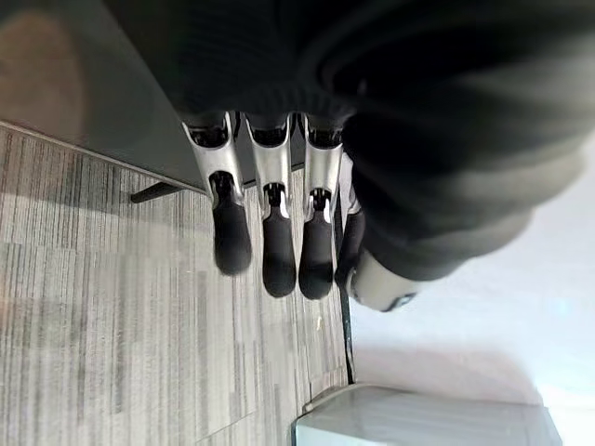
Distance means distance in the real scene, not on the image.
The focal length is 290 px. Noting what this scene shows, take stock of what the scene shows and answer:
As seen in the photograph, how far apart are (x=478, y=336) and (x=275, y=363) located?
2.683ft

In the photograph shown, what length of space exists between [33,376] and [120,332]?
0.478 ft

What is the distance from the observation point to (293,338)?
42.63 inches

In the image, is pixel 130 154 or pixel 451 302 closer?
pixel 130 154

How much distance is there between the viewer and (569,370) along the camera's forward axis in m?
1.006

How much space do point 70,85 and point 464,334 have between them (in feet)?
4.527

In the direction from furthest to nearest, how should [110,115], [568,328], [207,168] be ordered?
1. [568,328]
2. [110,115]
3. [207,168]

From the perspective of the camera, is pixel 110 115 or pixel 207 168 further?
pixel 110 115

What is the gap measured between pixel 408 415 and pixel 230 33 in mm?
1211

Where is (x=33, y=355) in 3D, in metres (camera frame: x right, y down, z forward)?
(-0.437, 0.187, 0.467)

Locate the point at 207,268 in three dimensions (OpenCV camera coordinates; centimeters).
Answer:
(-26.7, 7.9, 81.1)

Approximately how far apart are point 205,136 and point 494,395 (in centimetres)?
140.6

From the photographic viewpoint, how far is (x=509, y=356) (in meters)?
1.105

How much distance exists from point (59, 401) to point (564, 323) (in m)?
1.452

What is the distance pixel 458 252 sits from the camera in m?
0.084

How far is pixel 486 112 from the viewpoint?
0.055 meters

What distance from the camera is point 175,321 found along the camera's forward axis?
0.698 m

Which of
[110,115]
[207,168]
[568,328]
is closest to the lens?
[207,168]

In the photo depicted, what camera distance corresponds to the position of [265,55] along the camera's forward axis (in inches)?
2.73

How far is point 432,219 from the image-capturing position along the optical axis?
0.243 feet

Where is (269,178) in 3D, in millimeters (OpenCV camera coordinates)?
(-16, -28, 132)

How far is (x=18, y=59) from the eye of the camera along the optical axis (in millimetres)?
231

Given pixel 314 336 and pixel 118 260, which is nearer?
pixel 118 260
